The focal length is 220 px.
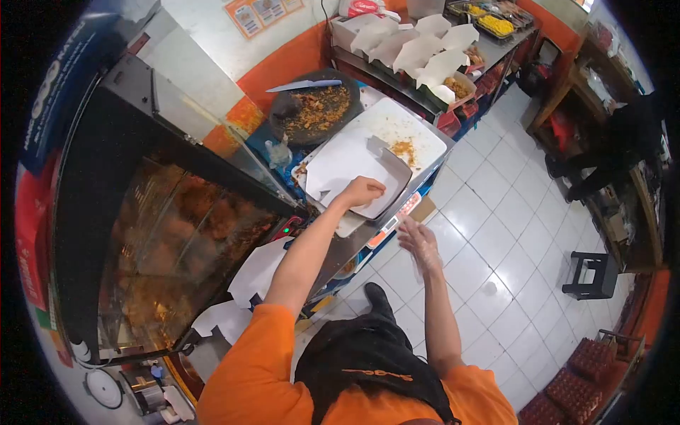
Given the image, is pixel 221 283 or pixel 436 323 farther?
pixel 221 283

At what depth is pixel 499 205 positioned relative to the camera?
133.1 cm

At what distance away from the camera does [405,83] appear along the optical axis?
71.2 centimetres

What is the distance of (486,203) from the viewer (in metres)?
1.351

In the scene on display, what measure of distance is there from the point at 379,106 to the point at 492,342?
5.782 feet

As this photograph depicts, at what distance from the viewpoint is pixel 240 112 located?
2.366 ft

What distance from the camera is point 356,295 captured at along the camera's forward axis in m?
1.426

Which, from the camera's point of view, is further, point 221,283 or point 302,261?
point 221,283

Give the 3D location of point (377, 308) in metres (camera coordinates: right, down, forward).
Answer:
(0.204, 0.629, 1.344)

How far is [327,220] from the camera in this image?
1.561ft

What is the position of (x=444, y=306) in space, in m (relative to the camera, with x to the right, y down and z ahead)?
(0.233, 0.221, 0.445)

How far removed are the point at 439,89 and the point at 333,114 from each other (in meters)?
0.403

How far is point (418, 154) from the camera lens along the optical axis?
63.5cm

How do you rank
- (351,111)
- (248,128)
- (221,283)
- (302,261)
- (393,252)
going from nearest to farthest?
1. (302,261)
2. (221,283)
3. (351,111)
4. (248,128)
5. (393,252)

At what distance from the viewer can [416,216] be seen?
3.544ft

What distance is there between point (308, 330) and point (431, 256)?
1249 millimetres

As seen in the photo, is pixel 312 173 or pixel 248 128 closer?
pixel 312 173

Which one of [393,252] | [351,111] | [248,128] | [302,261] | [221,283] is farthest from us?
[393,252]

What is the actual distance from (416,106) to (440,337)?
0.767 meters

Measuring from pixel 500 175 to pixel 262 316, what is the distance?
1754mm

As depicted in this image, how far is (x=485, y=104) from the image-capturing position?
1.307 metres

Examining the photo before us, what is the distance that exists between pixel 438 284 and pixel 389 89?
2.376ft

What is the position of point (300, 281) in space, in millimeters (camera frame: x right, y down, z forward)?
(-87, 127, 388)
